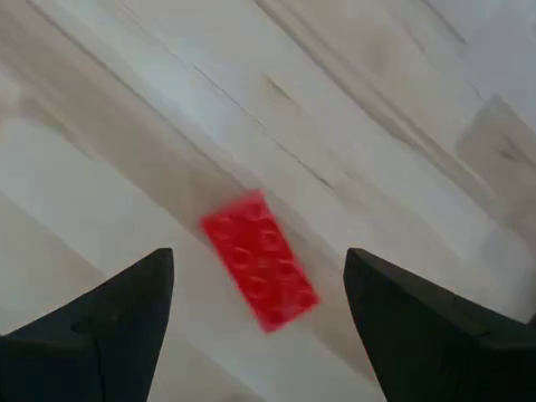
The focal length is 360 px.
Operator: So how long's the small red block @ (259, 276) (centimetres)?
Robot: At full length, the small red block @ (259, 276) measures close to 6.3cm.
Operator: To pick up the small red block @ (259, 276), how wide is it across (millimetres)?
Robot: The small red block @ (259, 276) has a width of 30mm.
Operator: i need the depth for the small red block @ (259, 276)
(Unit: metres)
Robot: The camera is separated from the small red block @ (259, 276) by 0.169m.
